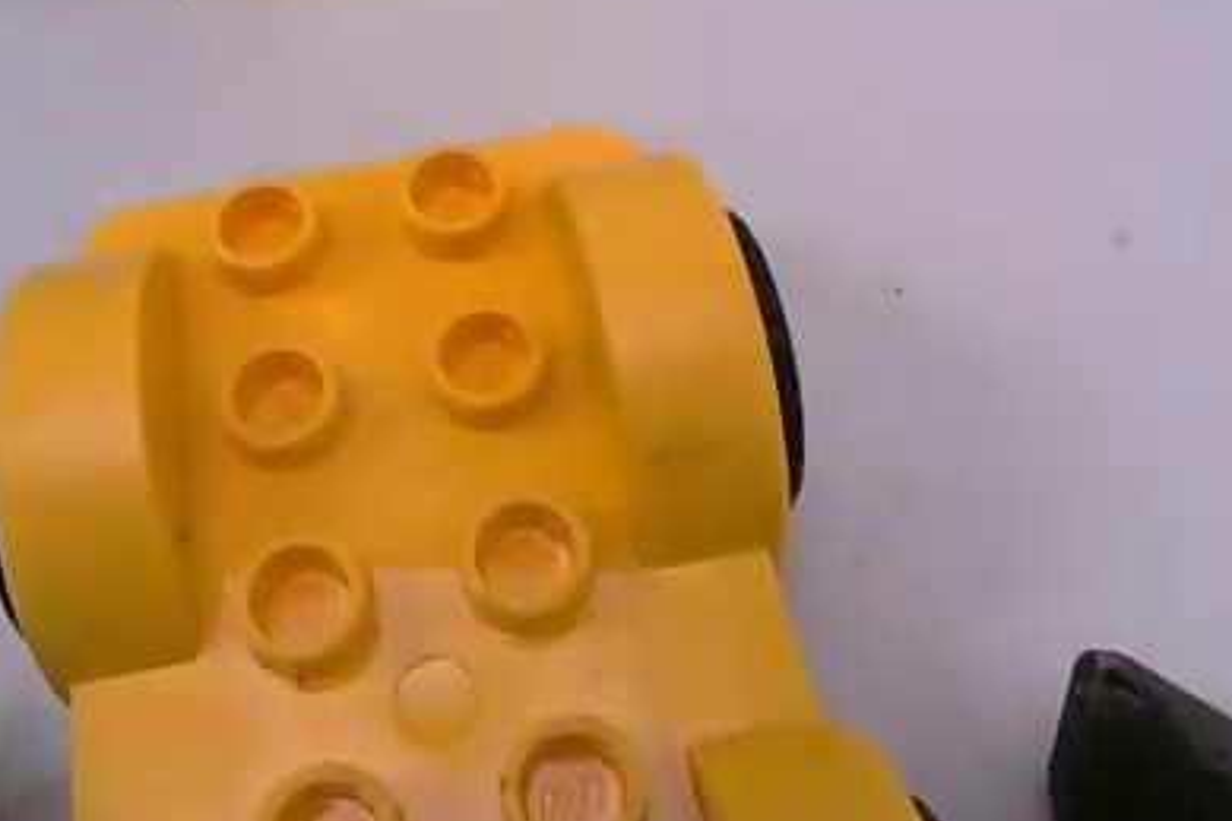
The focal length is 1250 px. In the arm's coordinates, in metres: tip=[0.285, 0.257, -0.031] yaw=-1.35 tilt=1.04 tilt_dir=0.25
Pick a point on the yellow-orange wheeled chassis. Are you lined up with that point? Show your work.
Yellow-orange wheeled chassis: at (375, 423)
Where the gripper would land if lowered vertically: (513, 733)
Error right in the picture ≈ -0.009 m
Error up in the picture ≈ 0.018 m
Picture right, in the arm's axes = (cos(yaw), sin(yaw)) = (cos(-1.35), sin(-1.35)) = (0.219, -0.976)
Picture up, in the arm's axes = (-sin(yaw), cos(yaw)) = (0.976, 0.219)
Move = error right × picture right + error up × picture up = -0.009 × (0.219, -0.976) + 0.018 × (0.976, 0.219) = (0.016, 0.013) m
Goal = tip + move = (0.285, 0.257) + (0.016, 0.013) = (0.301, 0.270) m
Length of the move = √(0.016² + 0.013²) = 0.021 m
Lined up (within 0.02 m)? 0.021 ≥ 0.02, so no
